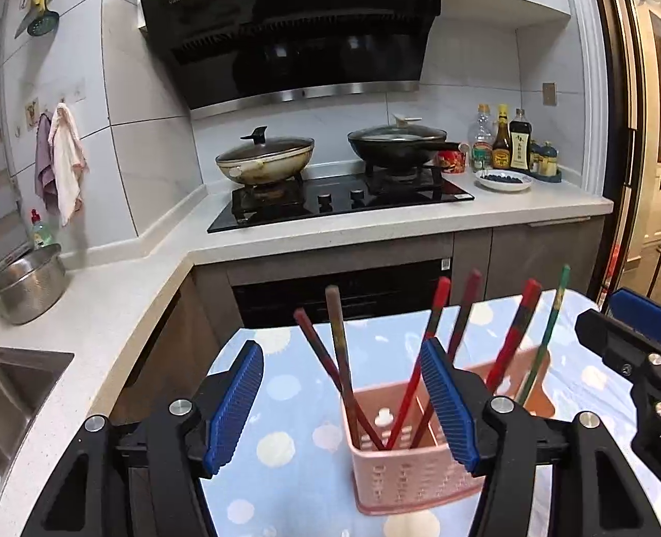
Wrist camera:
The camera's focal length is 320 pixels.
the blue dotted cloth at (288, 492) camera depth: 27.6cm
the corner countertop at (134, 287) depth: 60.4cm
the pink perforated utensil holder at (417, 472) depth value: 19.6cm
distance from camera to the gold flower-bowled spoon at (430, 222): no gold flower-bowled spoon in this image
